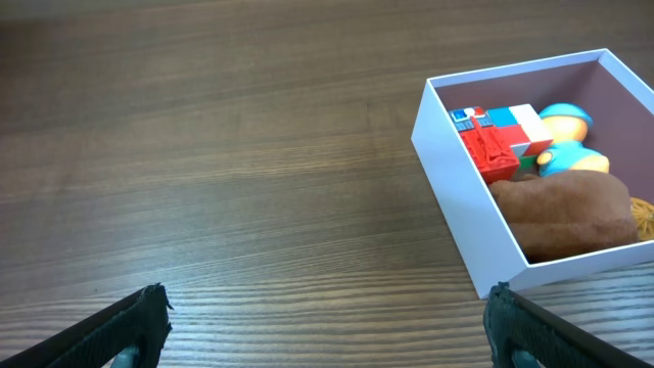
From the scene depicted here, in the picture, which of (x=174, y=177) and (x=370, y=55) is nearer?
(x=174, y=177)

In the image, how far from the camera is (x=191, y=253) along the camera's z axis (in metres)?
0.331

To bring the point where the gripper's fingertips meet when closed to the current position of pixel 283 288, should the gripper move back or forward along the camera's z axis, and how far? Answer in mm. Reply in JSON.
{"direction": "forward", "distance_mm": 214}

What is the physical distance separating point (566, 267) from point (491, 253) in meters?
0.050

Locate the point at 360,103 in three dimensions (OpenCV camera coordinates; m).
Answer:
(0.042, -0.105, 0.429)

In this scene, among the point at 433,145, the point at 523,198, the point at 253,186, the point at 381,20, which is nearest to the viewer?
the point at 523,198

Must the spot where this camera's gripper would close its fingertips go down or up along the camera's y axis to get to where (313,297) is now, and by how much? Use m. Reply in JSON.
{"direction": "down", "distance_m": 0.070}

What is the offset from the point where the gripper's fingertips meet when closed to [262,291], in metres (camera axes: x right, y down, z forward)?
(-0.060, 0.066, 0.213)

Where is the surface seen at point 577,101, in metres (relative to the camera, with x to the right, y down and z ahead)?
(0.279, -0.093, 0.366)

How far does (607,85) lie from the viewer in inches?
13.05

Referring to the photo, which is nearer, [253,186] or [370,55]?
[253,186]

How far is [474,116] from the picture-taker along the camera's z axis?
1.045 feet

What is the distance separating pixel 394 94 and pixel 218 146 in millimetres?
235

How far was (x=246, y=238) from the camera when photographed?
337 mm

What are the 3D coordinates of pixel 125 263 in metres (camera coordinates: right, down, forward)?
(-0.202, 0.078, 0.329)

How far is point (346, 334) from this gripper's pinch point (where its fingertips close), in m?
0.215

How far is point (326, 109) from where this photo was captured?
1.397 feet

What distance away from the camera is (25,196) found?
14.83 inches

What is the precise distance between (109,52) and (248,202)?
373 mm

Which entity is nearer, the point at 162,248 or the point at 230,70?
the point at 162,248

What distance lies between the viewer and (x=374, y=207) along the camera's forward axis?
0.349 metres

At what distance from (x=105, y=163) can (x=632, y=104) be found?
567 mm

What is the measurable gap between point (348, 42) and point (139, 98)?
309 mm

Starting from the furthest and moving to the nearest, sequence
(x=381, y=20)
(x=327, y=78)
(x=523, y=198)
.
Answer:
(x=381, y=20)
(x=327, y=78)
(x=523, y=198)

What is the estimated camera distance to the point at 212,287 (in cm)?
31.3

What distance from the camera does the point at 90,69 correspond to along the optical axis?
49.3cm

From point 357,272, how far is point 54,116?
454 millimetres
